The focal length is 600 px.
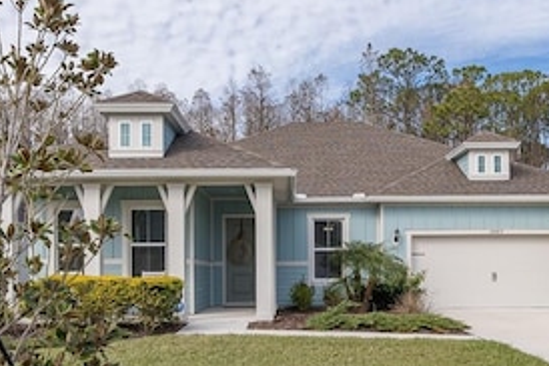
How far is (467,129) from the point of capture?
27.5 meters

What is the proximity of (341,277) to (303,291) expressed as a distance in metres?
1.00

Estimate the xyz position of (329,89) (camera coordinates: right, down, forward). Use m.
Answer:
(2.90, -4.67, 30.97)

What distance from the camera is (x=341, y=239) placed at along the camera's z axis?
50.0 ft

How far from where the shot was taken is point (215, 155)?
13.3 metres

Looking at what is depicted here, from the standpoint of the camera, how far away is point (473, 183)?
51.5 feet

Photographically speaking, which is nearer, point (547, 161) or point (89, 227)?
point (89, 227)

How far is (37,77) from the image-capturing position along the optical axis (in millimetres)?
4296

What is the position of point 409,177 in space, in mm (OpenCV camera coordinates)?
(3703, -138, 16094)

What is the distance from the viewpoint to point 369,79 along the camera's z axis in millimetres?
30556

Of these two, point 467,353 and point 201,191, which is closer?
point 467,353

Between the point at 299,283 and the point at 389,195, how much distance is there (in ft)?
10.5

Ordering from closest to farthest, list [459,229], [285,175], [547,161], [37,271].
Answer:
[37,271] → [285,175] → [459,229] → [547,161]

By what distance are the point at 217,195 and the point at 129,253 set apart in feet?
9.01

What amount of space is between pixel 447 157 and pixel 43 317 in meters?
15.1

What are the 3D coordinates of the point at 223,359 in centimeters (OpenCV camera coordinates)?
(-67, 238, 796)

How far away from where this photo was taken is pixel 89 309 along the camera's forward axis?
3995 mm

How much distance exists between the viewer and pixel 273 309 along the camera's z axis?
40.9 ft

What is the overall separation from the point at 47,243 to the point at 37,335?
2.57 ft

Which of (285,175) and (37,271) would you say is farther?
(285,175)

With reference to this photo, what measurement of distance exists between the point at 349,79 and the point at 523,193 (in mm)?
17068

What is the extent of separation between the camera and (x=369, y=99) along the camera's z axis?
30268mm

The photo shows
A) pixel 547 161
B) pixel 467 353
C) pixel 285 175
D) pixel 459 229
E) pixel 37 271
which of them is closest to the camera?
pixel 37 271
